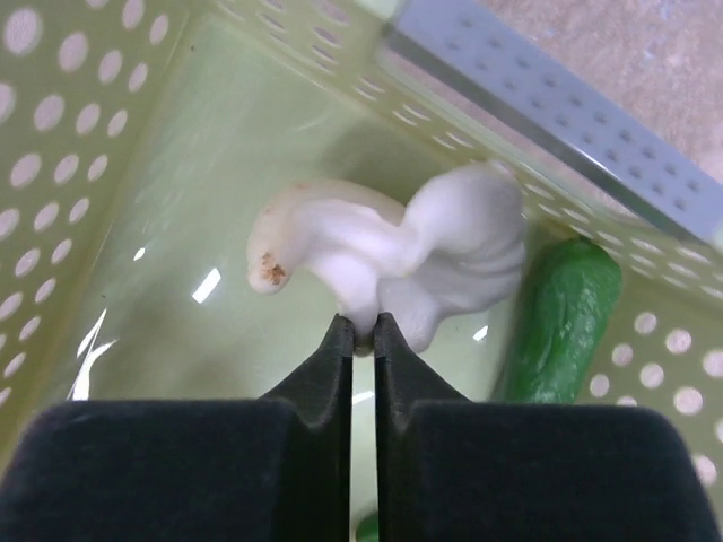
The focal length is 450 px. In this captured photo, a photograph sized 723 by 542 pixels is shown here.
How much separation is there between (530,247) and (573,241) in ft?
0.054

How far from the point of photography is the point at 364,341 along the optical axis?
0.125 meters

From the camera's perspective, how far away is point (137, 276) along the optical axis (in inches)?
6.40

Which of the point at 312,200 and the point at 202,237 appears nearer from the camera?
the point at 312,200

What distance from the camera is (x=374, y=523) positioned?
0.200m

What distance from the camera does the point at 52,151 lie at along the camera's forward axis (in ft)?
0.362

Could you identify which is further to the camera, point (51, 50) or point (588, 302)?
point (588, 302)

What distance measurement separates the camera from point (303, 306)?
0.569 ft

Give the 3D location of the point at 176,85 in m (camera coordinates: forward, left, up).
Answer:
(0.146, 0.064, 0.064)

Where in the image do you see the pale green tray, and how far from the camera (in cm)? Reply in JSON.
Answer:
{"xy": [69, 169], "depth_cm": 12.1}

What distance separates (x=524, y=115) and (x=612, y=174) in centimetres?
2.2

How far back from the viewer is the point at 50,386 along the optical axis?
16.9 cm

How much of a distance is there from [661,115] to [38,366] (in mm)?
250

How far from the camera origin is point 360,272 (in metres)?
0.142

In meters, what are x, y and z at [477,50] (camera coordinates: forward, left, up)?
(0.077, -0.019, 0.040)

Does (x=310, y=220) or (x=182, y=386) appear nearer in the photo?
(x=310, y=220)

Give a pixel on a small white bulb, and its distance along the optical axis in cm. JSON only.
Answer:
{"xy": [395, 255], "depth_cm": 13.9}

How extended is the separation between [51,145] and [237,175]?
5.8 cm

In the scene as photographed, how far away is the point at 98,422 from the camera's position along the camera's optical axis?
34mm
